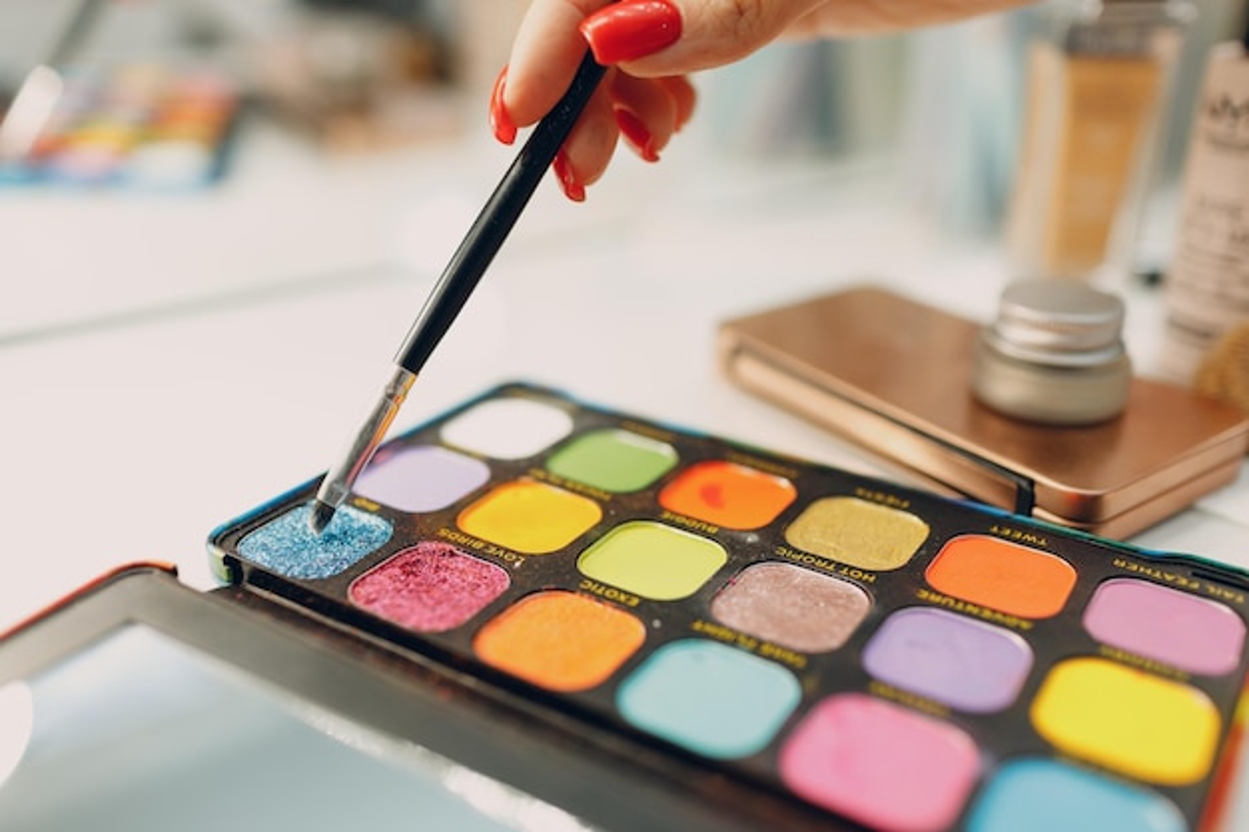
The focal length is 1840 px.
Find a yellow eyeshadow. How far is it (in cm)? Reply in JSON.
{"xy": [1128, 721], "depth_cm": 30.2}
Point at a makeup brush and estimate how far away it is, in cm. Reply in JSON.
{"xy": [457, 284], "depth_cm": 35.7}
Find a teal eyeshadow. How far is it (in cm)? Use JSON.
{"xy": [709, 699], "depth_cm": 30.7}
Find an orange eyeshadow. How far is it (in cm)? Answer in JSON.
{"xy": [559, 641], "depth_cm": 32.0}
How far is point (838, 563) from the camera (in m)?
0.34
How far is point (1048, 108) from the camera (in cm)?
51.1
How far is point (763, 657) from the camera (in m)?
0.32
